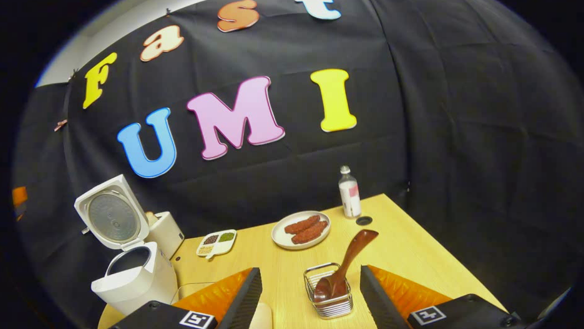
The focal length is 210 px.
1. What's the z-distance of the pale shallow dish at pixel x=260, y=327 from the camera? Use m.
About 0.256m.
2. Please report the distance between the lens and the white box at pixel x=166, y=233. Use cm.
About 65.6cm.
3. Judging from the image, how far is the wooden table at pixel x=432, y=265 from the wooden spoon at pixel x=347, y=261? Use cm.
About 24.5cm.
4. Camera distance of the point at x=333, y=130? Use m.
About 0.818m.
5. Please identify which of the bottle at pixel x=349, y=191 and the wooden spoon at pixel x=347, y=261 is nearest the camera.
The wooden spoon.
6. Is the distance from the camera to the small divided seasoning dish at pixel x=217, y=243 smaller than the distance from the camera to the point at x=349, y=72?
Yes.
